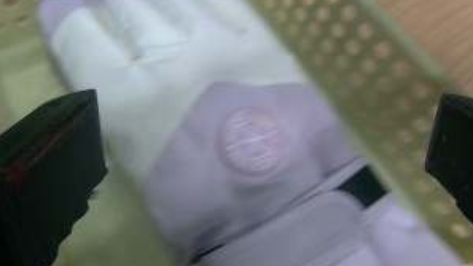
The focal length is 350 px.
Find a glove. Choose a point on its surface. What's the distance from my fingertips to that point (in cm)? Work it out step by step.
Where the fingertips would meet: pixel (262, 117), depth ≈ 11.4 cm
Glove: pixel (158, 53), depth ≈ 16.5 cm
Ahead = object depth − fingertip depth = 16.5 − 11.4 = 5.1 cm
Right of the fingertips ≈ -4.5 cm
Down from the fingertips ≈ -2.7 cm
Total distance = √(ahead² + right² + down²) = √(5.1² + (-4.5)² + (-2.7)²) = 7.3 cm
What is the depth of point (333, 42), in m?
0.23
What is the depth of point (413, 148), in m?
0.20
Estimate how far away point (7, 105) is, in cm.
21.2
